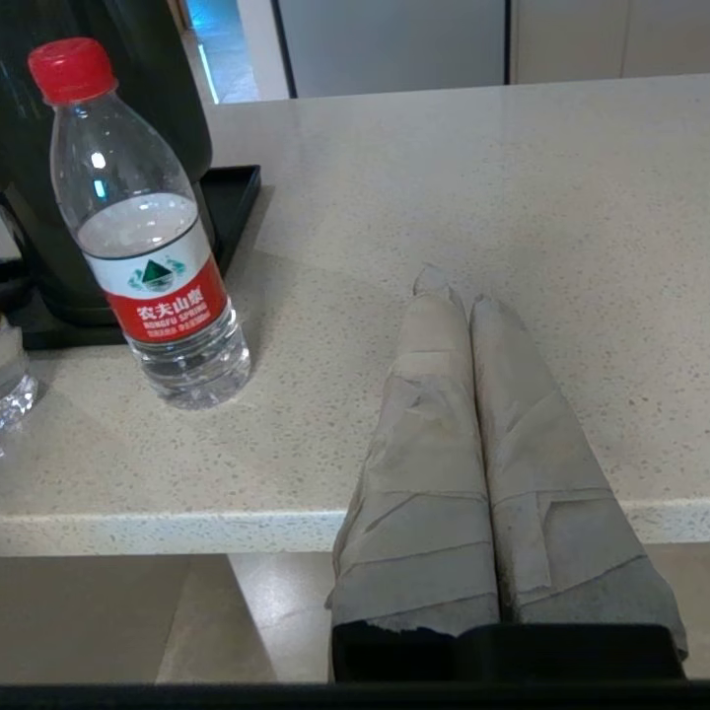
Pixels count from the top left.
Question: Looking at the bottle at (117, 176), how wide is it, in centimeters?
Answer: 6.1 cm

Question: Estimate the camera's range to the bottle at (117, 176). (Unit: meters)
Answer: 0.291 m

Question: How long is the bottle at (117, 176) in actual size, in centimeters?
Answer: 20.2 cm

